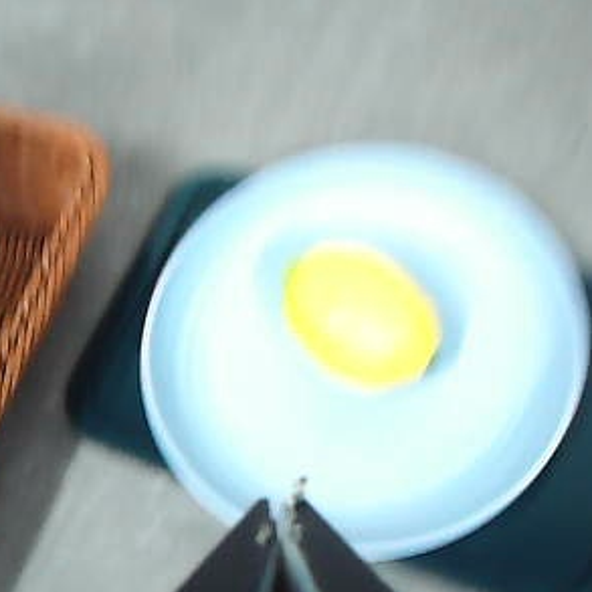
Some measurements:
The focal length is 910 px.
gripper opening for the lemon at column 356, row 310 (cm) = 7.3
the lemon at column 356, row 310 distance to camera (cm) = 37.9
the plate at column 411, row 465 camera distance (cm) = 40.2
